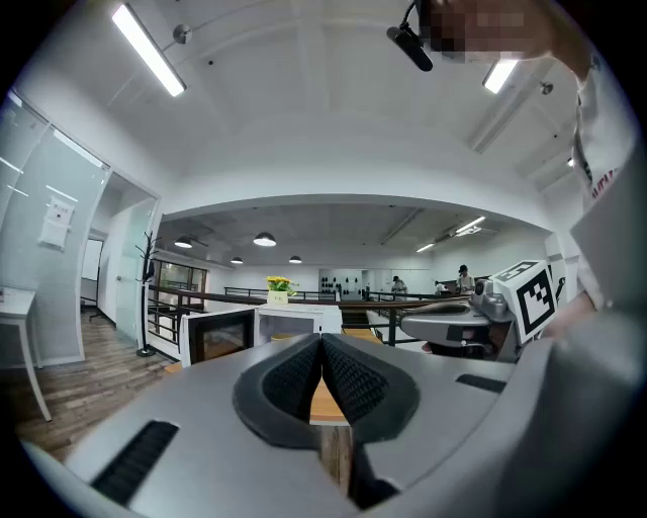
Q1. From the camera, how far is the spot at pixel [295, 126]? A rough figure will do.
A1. Approximately 6 feet

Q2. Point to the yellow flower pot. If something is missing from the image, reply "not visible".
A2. [279, 295]

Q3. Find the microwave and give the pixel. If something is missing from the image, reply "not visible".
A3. [294, 325]

